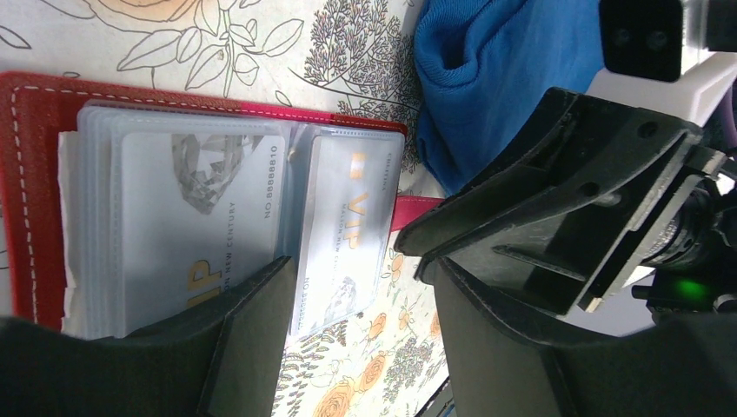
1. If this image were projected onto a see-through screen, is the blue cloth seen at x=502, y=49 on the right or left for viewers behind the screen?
left
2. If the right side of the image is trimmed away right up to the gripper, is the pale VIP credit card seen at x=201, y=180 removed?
no
